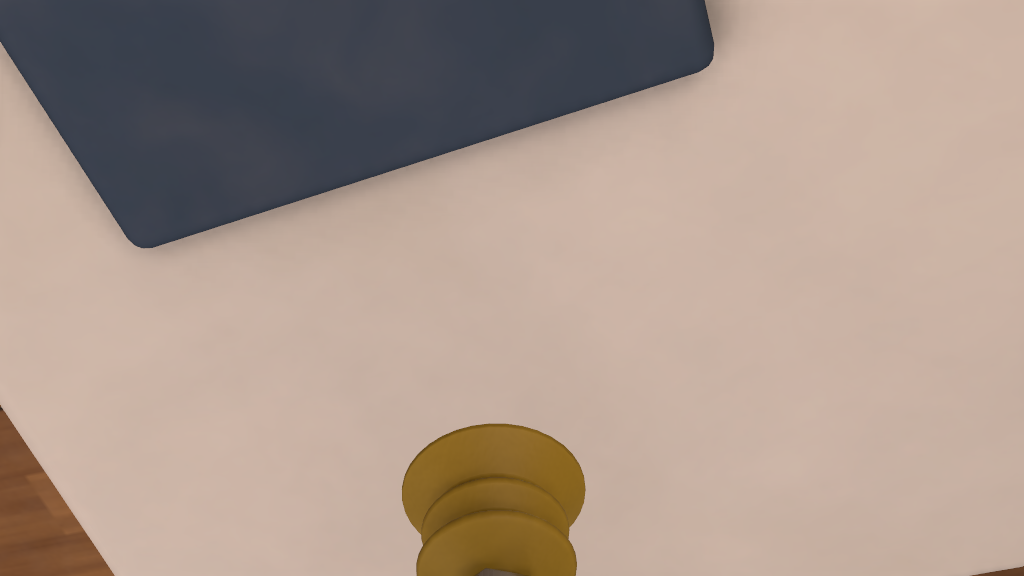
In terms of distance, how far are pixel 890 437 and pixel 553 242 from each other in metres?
0.206

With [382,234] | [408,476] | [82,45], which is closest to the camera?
[408,476]

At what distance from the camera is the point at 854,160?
1.300 ft

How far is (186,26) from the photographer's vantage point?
33.7cm

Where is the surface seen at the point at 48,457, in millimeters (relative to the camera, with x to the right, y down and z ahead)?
(-222, 81, 467)

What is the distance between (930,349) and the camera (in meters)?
0.452

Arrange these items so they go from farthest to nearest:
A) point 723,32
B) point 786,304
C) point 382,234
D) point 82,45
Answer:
point 786,304 > point 382,234 > point 723,32 > point 82,45

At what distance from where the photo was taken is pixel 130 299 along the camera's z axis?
419mm

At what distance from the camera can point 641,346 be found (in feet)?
1.458

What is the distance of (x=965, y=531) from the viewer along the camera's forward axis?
52.2 cm

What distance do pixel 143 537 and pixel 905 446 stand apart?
0.388m

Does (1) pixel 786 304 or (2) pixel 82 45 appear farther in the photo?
(1) pixel 786 304

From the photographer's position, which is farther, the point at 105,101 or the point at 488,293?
the point at 488,293

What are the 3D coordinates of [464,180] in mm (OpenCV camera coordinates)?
(-19, -43, 394)

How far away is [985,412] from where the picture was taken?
47.5 centimetres

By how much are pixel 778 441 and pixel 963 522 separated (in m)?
0.125

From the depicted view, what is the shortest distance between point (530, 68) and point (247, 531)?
11.43 inches

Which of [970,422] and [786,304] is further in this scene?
[970,422]

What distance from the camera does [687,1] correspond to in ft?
1.113

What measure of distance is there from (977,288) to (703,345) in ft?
0.404

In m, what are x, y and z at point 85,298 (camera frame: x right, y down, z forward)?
(-0.183, 0.004, 0.418)

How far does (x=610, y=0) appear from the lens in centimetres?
33.8

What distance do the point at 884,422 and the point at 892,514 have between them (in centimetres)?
6.7
